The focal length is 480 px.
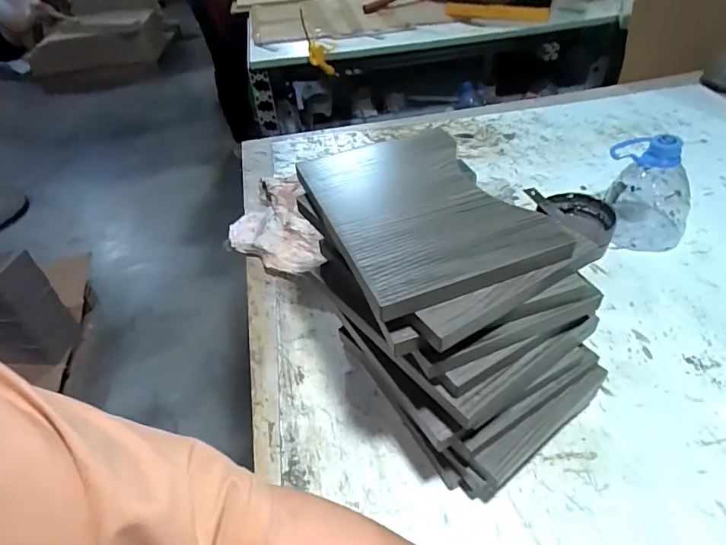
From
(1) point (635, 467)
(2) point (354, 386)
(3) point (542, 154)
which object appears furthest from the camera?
(3) point (542, 154)

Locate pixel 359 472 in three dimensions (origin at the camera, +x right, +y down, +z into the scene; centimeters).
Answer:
(-0.3, 16.9, 40.4)

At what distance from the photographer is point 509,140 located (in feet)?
2.73

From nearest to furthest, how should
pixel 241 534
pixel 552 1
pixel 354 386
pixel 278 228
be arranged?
pixel 241 534, pixel 354 386, pixel 278 228, pixel 552 1

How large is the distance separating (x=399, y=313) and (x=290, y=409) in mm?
210

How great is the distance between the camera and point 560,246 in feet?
1.06

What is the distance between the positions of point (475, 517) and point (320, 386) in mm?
181

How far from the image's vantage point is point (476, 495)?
384 millimetres

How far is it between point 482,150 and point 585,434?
53.5 centimetres

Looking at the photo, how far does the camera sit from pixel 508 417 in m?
0.37

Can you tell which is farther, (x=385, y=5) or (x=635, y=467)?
(x=385, y=5)

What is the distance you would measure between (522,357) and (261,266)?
38.0cm

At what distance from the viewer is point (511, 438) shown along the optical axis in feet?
1.21

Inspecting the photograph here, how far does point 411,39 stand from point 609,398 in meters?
1.30

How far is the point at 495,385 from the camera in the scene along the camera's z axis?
332mm

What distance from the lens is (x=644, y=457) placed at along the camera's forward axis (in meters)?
0.40

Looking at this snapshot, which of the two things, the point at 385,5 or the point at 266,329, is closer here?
the point at 266,329

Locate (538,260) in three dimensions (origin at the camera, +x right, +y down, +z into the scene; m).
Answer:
(0.118, -0.008, 0.321)

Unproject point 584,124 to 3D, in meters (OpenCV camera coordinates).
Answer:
(0.394, -0.263, 0.848)

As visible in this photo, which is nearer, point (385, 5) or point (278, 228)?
point (278, 228)

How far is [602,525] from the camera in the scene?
14.30 inches

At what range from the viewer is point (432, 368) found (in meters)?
0.32

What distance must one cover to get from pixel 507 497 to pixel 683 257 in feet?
1.27
